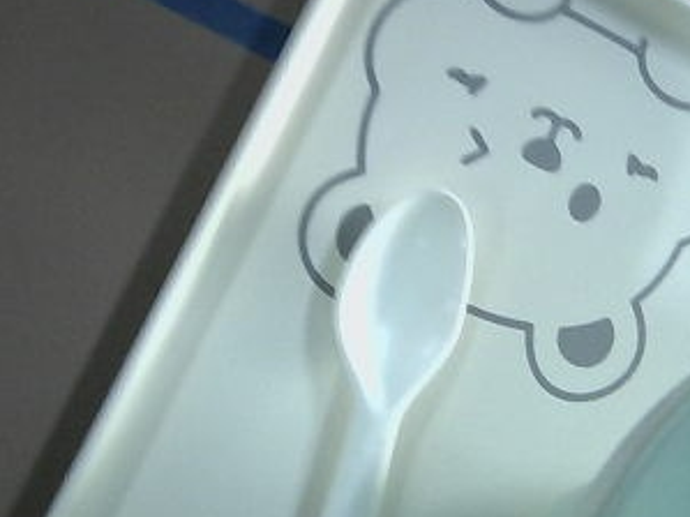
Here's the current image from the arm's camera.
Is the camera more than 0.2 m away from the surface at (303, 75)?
Yes.
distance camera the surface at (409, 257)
About 0.27 m.
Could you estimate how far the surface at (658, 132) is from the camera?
About 0.29 m.
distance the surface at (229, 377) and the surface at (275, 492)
About 0.03 m.
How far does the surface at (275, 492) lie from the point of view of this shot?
About 0.27 m.
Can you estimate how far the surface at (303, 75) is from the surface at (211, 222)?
About 0.04 m.
